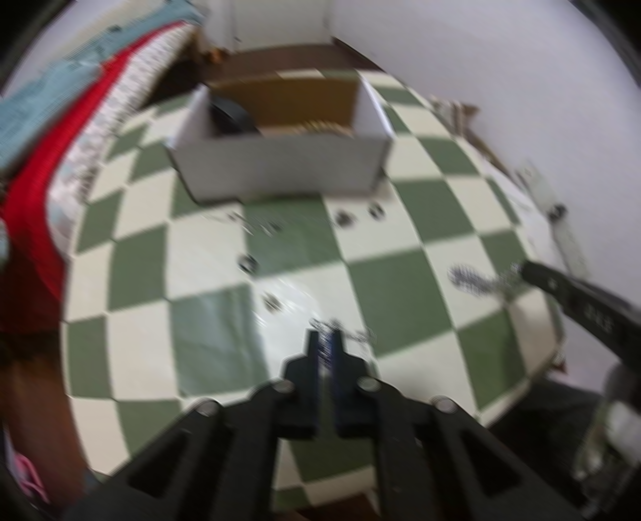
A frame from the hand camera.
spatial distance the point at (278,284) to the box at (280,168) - 9.2 cm
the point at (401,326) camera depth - 17.7 cm
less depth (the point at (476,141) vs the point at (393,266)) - the point at (393,266)
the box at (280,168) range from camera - 18.3 cm
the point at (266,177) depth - 19.0 cm
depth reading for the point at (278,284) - 18.2 cm
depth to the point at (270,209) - 20.7 cm
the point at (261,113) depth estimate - 23.2 cm
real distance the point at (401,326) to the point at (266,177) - 16.1 cm
